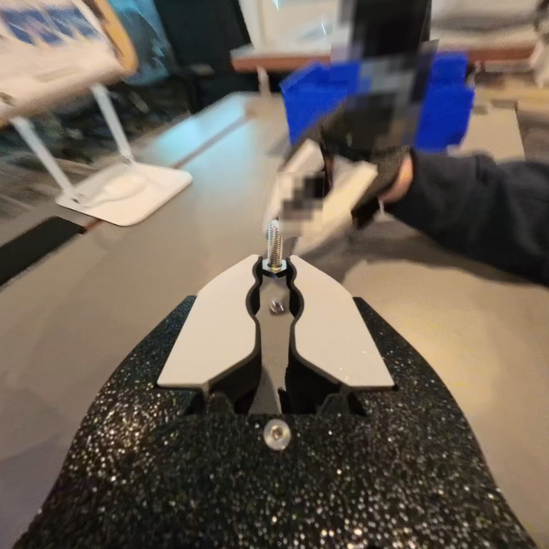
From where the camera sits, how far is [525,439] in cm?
15.8

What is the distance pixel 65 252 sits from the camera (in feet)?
1.120

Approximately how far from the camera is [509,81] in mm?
2486

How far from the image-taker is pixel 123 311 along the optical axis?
26.2 centimetres

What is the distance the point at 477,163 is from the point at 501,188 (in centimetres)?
3.2

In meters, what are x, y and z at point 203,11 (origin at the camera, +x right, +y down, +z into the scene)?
(-0.350, -1.294, 1.131)

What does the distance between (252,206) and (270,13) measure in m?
4.501

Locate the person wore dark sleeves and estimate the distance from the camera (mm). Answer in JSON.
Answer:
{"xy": [475, 208], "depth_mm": 223}

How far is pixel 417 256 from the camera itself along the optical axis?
10.57 inches

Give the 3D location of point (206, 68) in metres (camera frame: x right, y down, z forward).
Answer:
(-0.281, -0.858, 0.958)

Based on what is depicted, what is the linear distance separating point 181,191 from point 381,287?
0.371 m

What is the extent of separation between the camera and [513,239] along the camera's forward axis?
8.49 inches

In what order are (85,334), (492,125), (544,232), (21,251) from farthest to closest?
(492,125) → (21,251) → (85,334) → (544,232)

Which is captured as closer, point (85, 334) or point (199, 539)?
point (199, 539)

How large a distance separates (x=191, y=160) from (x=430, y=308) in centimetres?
51.6

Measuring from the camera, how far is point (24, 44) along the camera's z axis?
27.8 centimetres

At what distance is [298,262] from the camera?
11.9 centimetres

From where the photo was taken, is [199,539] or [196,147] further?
[196,147]
